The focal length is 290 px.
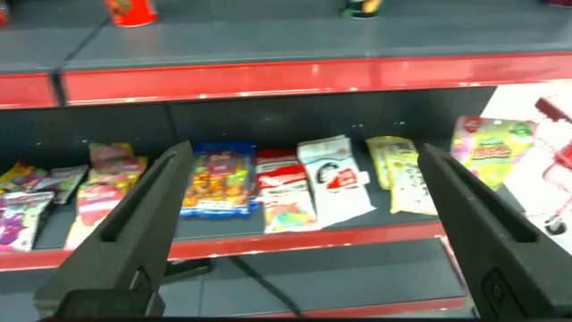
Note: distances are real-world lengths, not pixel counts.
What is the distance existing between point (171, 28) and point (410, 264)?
1009 millimetres

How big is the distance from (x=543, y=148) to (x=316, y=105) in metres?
0.552

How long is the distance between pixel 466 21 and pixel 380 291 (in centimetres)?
82.1

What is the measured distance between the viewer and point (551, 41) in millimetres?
389

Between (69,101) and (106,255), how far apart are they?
37.8 cm

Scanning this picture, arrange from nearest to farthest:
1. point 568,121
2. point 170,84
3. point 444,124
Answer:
point 170,84 → point 568,121 → point 444,124

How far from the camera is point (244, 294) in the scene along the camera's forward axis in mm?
951

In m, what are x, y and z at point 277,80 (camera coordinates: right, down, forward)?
(-0.008, -0.109, 0.367)

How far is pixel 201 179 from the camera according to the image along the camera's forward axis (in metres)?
0.722

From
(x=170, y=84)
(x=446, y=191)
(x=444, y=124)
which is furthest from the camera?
(x=444, y=124)

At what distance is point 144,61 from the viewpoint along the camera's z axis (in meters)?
0.360

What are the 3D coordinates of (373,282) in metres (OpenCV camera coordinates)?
(0.300, 0.388, 0.985)

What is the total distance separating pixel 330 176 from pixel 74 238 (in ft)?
2.000

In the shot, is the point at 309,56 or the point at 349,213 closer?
the point at 309,56

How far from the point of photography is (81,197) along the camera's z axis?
704mm

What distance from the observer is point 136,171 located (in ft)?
2.520

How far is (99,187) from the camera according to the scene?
2.351 feet

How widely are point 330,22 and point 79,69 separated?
352mm

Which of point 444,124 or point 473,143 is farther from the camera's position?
point 444,124

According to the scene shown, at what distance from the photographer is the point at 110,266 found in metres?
0.071

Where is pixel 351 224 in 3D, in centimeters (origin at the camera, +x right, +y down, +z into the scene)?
(15.6, 13.2, 67.9)

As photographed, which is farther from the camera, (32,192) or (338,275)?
(338,275)

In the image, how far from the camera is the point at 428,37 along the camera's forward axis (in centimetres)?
40.1
